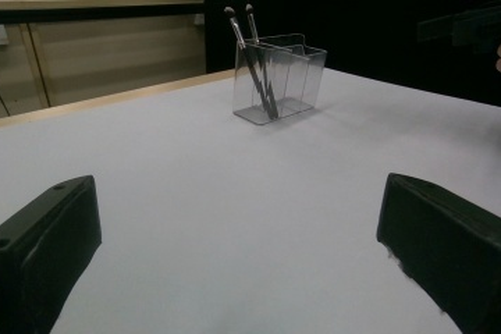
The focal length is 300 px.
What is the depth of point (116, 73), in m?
1.530
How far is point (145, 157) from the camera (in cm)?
33.0
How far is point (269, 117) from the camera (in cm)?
41.1
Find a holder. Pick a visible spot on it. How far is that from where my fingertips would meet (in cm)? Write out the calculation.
Where the fingertips would meet: at (235, 187), depth ~ 11.4 cm
Holder: at (279, 64), depth ~ 37.4 cm
Forward = object depth - fingertip depth = 37.4 - 11.4 = 26.0 cm
Right of the fingertips ~ 7.7 cm
Down from the fingertips ~ -13.5 cm
Total distance = sqrt(forward**2 + right**2 + down**2) = sqrt(26.0**2 + 7.7**2 + (-13.5)**2) = 30.3 cm
